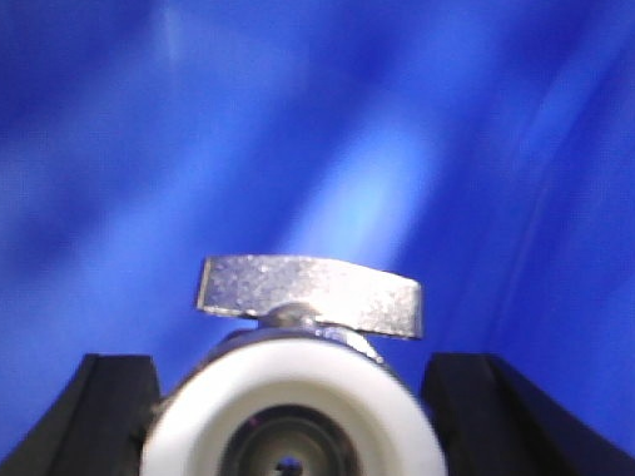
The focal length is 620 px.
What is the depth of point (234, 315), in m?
0.121
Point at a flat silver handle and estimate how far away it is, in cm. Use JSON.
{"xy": [312, 296], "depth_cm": 11.9}
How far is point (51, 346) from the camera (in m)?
0.299
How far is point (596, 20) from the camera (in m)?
0.359
